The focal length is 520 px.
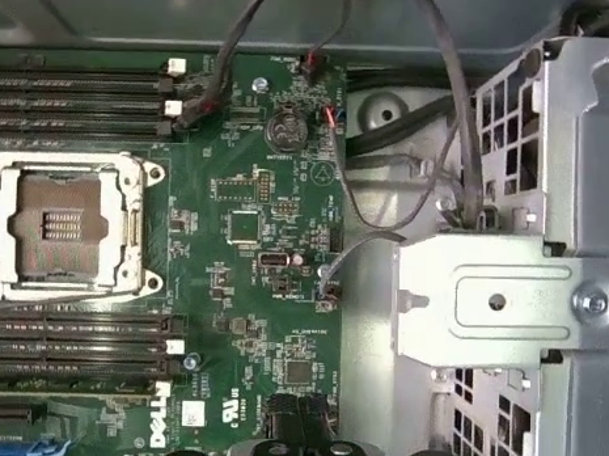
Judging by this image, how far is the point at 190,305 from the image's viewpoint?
0.858 ft

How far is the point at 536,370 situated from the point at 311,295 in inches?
4.36

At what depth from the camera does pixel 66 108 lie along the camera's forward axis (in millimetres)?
258

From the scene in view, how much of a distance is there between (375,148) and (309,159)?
0.129ft

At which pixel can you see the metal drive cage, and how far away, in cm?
(593,194), 19.8 cm

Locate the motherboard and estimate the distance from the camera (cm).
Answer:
(252,236), 26.5 cm

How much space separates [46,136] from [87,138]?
0.068 feet

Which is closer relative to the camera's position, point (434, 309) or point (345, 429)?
point (434, 309)

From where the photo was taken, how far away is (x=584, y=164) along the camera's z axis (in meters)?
0.20

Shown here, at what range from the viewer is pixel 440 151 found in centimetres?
29.3

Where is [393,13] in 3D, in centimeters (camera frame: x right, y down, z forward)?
(3.9, -9.4, 23.2)

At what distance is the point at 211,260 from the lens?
26.3 cm

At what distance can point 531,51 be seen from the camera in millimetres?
209

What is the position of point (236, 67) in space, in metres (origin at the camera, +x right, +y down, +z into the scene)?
(-0.035, -0.083, 0.269)

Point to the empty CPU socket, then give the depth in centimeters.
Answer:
(56, 224), 25.6 centimeters

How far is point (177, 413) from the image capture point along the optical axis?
25.8 centimetres

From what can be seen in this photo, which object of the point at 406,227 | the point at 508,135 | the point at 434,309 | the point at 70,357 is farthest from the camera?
the point at 406,227

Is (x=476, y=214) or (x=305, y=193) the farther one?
(x=305, y=193)

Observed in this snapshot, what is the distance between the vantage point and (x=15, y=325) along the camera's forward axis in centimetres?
25.2

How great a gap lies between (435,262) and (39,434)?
216 mm
